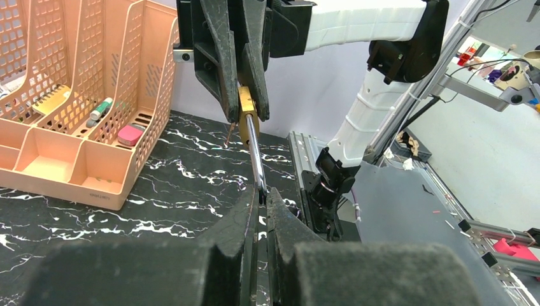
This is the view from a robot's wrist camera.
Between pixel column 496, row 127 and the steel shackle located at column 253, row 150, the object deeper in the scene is pixel column 496, row 127.
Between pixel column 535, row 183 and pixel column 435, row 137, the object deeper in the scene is pixel column 435, row 137.
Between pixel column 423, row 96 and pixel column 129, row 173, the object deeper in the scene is pixel column 423, row 96.
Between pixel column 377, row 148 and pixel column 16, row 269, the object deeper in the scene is pixel column 377, row 148.
